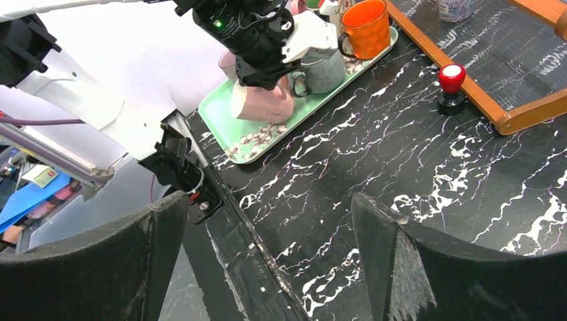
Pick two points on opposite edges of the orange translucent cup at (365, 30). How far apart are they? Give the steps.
Actual size ≈ 8.9 cm
Edges: (343, 30), (388, 30)
Size in pixels = 388 - 343 = 45 px
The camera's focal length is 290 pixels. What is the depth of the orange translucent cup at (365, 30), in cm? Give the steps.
Distance from the camera = focal length * actual size / size in pixels = 290 * 8.9 / 45 = 57.4 cm
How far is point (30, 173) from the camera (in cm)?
81.8
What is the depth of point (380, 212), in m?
0.109
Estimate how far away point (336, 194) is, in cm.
47.1
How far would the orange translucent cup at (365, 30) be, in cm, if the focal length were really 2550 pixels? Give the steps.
Distance from the camera = focal length * actual size / size in pixels = 2550 * 8.9 / 45 = 504.3 cm
